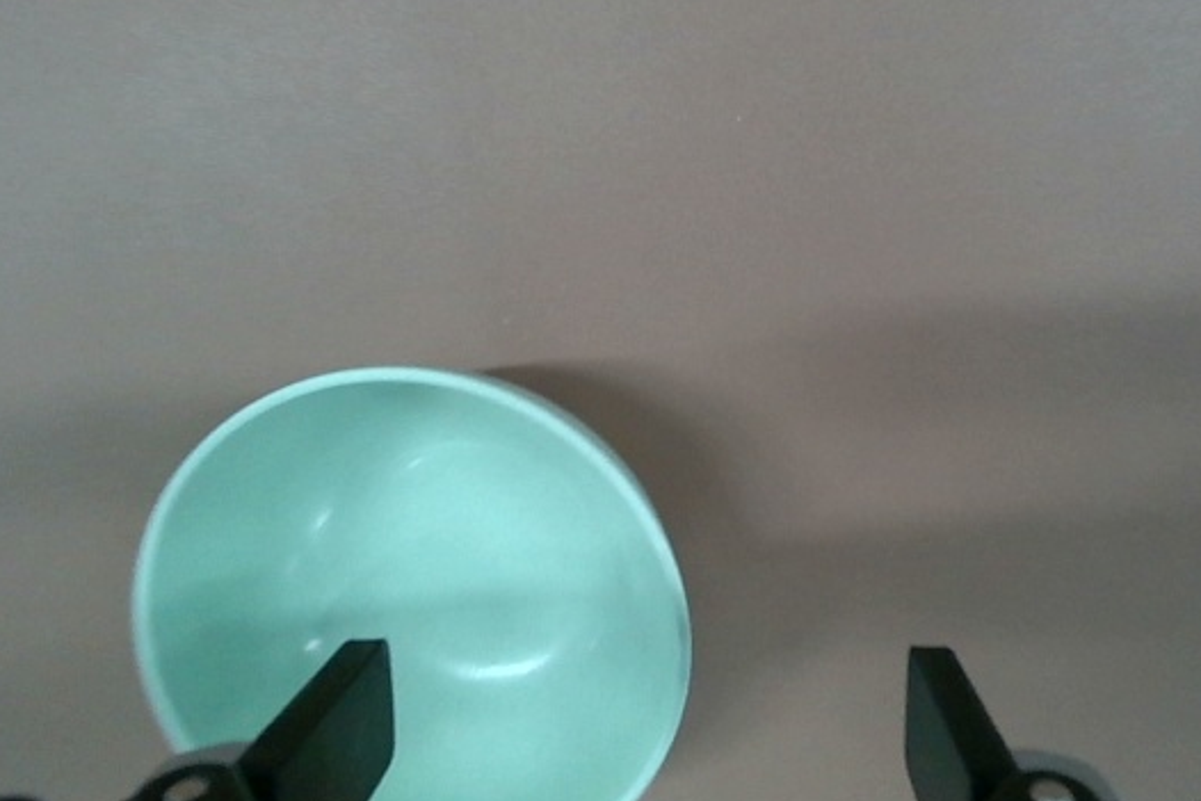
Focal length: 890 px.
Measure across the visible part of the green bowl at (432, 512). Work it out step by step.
Real size ≈ 13.4 cm
Edge pixels: (199, 446), (642, 792)
Apparent size = √((642 − 199)² + (792 − 446)²) = 562 px
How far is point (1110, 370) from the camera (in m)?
0.249
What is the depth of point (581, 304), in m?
0.249
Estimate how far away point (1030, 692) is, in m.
0.266
